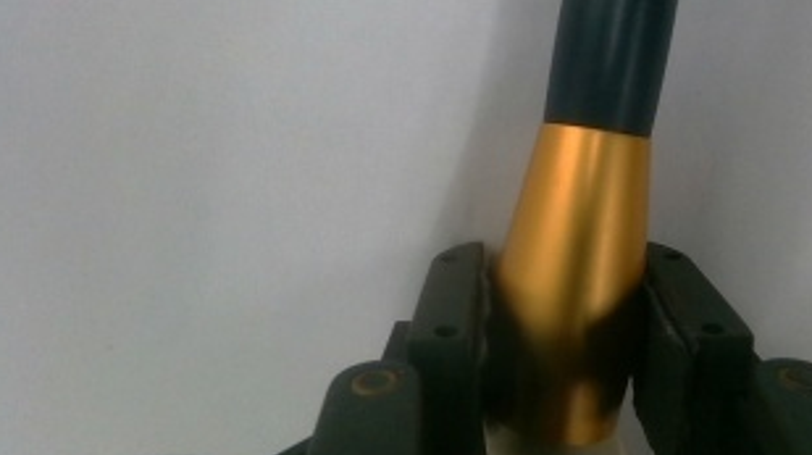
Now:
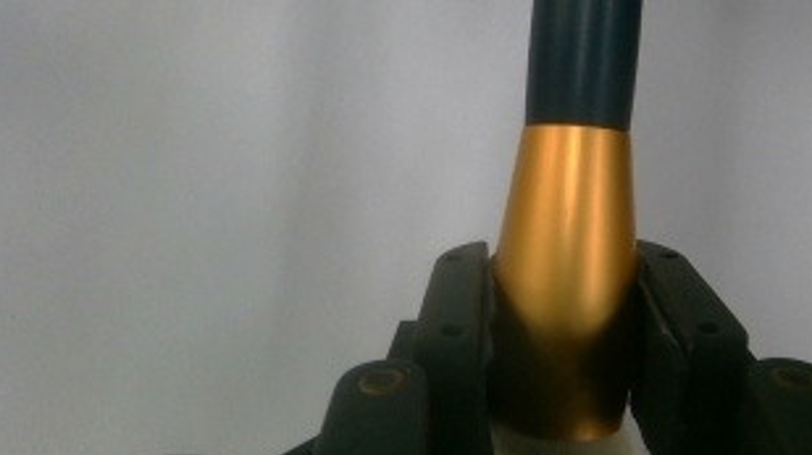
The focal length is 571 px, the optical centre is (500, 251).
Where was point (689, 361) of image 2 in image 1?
on the gripper
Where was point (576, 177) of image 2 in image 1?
moved
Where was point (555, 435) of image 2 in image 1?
moved
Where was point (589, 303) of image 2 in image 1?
moved
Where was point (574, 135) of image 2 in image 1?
moved
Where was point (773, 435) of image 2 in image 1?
on the gripper
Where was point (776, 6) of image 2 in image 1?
out of view
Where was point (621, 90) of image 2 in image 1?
on the gripper
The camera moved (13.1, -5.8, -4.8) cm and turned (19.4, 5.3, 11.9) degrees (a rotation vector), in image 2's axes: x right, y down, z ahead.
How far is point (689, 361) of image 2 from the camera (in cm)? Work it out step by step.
In image 1: it moves with the camera, so can't triangulate
Estimated depth ~ 6.5 cm
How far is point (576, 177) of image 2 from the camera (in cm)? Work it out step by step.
In image 1: it moved, so can't triangulate
Estimated depth ~ 7.2 cm
